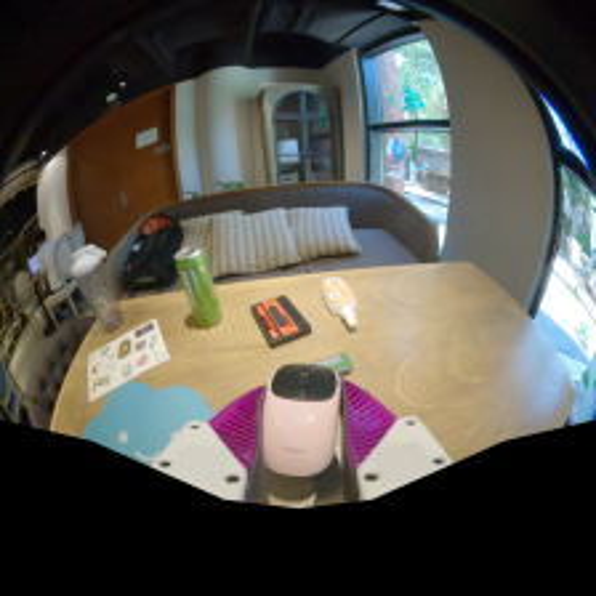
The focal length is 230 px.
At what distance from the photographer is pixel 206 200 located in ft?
4.420

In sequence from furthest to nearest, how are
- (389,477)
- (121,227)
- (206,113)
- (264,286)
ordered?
(121,227), (206,113), (264,286), (389,477)

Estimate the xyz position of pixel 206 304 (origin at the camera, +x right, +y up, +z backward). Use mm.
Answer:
(-169, -13, -404)

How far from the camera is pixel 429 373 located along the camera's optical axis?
305 millimetres

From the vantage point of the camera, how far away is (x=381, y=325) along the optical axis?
407mm

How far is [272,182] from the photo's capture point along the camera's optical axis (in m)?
2.213

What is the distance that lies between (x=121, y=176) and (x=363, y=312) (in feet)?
10.829

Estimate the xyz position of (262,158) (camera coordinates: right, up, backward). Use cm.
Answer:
(-42.6, 163.3, -236.3)

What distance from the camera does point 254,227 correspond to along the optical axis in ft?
3.893

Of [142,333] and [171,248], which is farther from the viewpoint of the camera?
[171,248]

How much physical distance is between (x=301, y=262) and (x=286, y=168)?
1614 mm

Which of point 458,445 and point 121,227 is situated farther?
point 121,227

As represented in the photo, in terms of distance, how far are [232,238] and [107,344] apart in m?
0.854

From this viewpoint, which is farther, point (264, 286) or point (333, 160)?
point (333, 160)

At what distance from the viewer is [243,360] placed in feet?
1.185

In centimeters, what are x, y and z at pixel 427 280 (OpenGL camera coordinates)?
(32.7, 4.2, -52.7)

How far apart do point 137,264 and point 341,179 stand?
7.326ft

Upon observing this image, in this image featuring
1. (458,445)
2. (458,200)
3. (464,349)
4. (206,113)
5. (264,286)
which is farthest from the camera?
(206,113)

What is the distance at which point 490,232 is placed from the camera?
0.800 meters

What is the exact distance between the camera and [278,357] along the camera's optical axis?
363mm

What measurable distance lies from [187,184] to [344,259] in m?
2.306

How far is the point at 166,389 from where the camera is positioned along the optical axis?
306mm

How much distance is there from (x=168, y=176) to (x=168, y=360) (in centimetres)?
283.9
